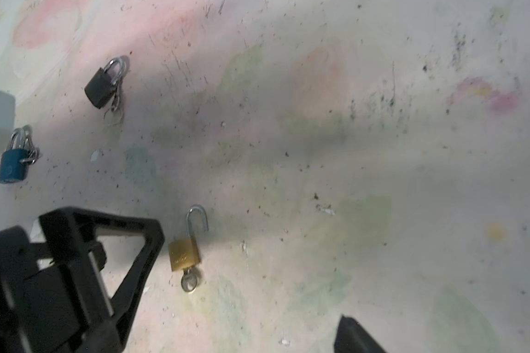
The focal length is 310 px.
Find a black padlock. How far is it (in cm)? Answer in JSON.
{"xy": [102, 86], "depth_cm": 31.4}
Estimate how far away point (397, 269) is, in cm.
17.0
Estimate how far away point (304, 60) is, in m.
0.226
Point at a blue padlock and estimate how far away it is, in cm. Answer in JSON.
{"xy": [20, 155], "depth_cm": 35.8}
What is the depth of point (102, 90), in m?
0.313
